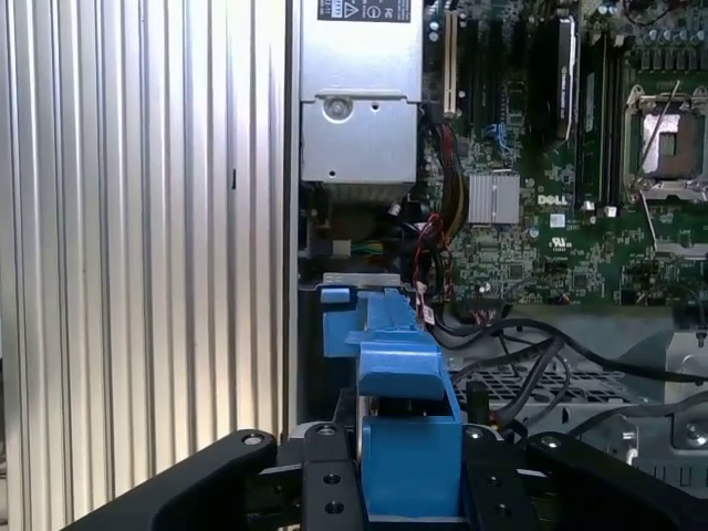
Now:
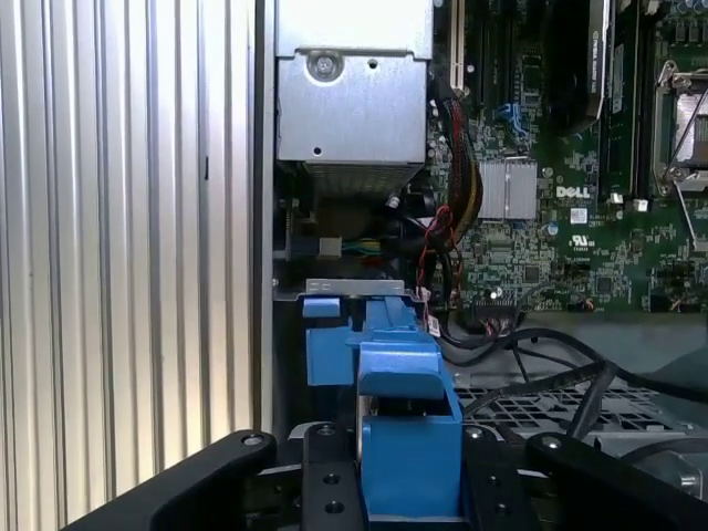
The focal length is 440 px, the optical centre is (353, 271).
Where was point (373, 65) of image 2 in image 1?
[375, 107]
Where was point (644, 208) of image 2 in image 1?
[613, 214]
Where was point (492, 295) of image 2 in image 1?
[481, 290]
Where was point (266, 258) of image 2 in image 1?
[292, 257]
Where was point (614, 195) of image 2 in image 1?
[587, 203]
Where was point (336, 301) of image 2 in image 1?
[347, 290]
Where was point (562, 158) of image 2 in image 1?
[542, 170]
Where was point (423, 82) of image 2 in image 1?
[414, 119]
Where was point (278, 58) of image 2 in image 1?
[302, 102]
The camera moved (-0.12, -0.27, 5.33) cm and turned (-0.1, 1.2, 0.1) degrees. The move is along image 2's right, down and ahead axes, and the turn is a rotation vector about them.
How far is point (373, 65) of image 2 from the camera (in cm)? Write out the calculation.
Match in image 1: (375, 107)
Lens distortion: small
Without the rotation = (375, 107) rotated by (0.1, -1.2, -0.1) degrees = (365, 106)
Parallax in y = 106 - 65 = 41 px
Pixels from centre = 106 - 271 = -165 px
Depth = (focal length * move down - pixels from centre * move ahead) / parallax = (440 * (-0.27) - (-165) * 5.33) / 41 = (-118.8 - (-879.45)) / 41 = 760.65 / 41 = 18.6 cm
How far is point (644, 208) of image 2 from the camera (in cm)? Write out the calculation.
Match in image 1: (613, 214)
Lens distortion: small
Without the rotation = (613, 214) rotated by (0.1, -1.2, -0.1) degrees = (601, 213)
Parallax in x = 601 - 644 = -43 px
Pixels from centre = 601 - 353 = 248 px
Depth = (focal length * move right - pixels from centre * move ahead) / parallax = (440 * (-0.12) - 248 * 5.33) / (-43) = (-52.8 - 1321.84) / (-43) = -1374.64 / (-43) = 32.0 cm
